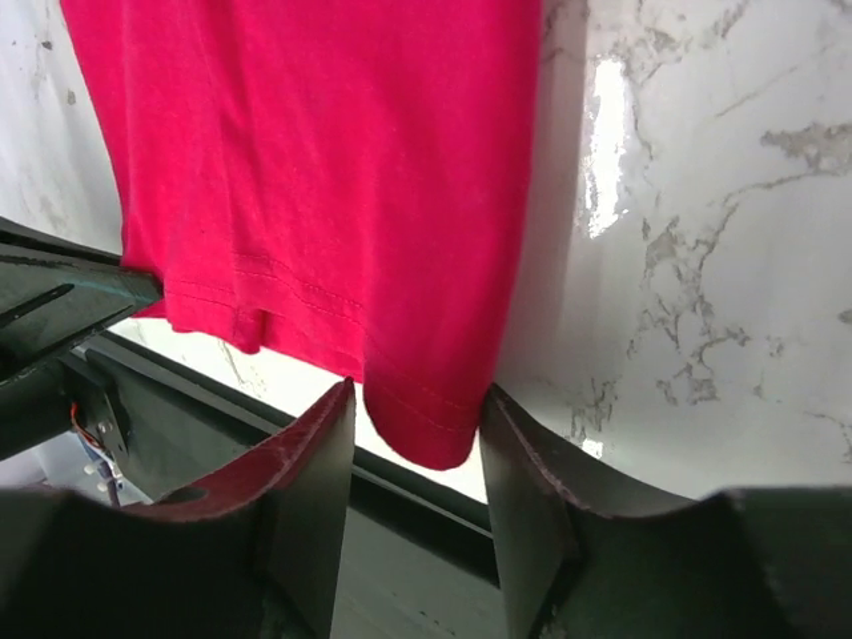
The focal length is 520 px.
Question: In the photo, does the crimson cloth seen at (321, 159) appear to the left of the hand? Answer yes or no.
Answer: Yes.

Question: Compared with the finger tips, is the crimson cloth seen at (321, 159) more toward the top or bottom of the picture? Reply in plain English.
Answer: The crimson cloth seen at (321, 159) is nearer the top of the picture than the finger tips.

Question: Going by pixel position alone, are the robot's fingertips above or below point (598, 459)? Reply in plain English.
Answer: The robot's fingertips appear above point (598, 459) in the image.

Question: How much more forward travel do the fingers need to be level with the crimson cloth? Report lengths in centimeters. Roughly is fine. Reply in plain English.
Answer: The crimson cloth: 5 cm.

